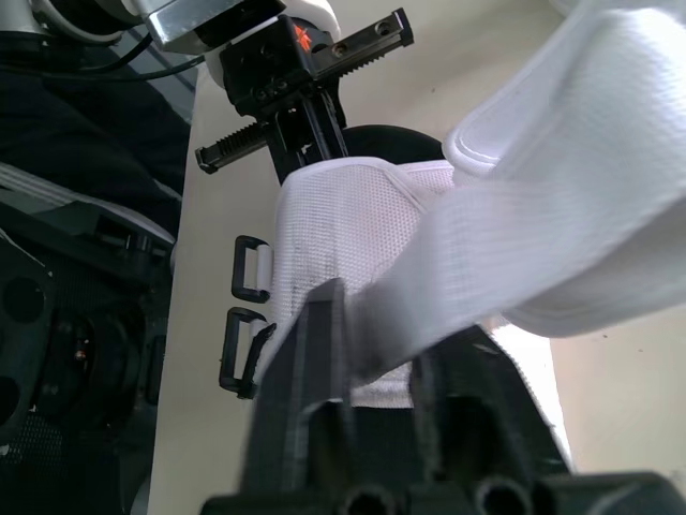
Say how far the spot at pixel (556, 91) is from the spot at pixel (73, 32). I need it in cm. A rough figure will do. Return JSON.
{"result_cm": 31}
Is it the spot at pixel (396, 233) or the spot at pixel (211, 486) that's farther from the camera? Return JSON.
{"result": "spot at pixel (211, 486)"}
Could you figure out which of the spot at pixel (73, 32) and the spot at pixel (556, 91) is farther away? Return JSON.
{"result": "spot at pixel (73, 32)"}
Camera-wise, the spot at pixel (25, 418) or the spot at pixel (387, 42), which is closer? Return JSON.
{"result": "spot at pixel (387, 42)"}
Report the point-to-point distance between the spot at pixel (211, 486) and the spot at pixel (25, 418). I need it in cm. A rough figure will do. Return JSON.
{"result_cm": 16}
How much is the distance from the spot at pixel (24, 442) to the spot at pixel (396, 233), in cm? A rough figure will do. Return JSON.
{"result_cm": 30}
